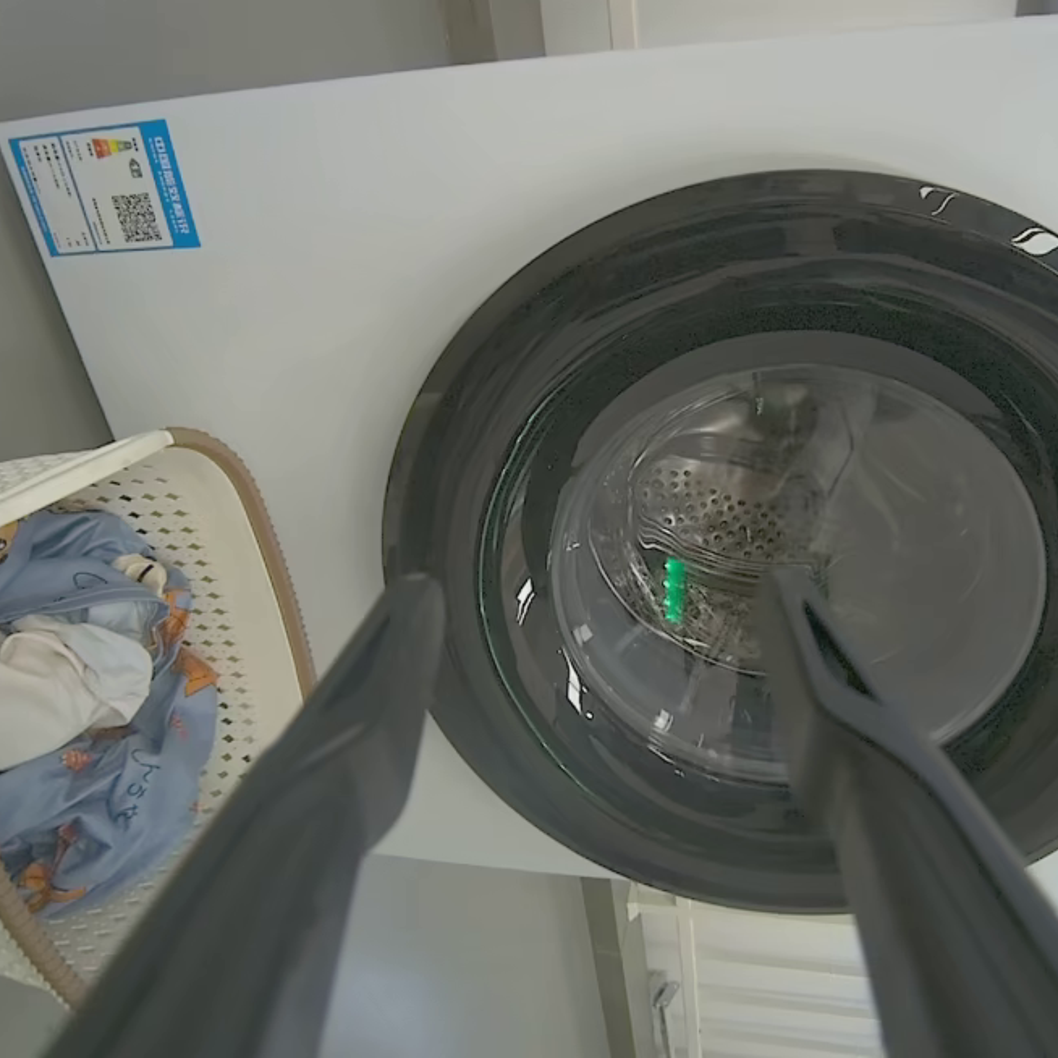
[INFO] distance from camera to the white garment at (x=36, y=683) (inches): 15
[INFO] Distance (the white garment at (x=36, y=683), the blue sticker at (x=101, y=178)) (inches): 10
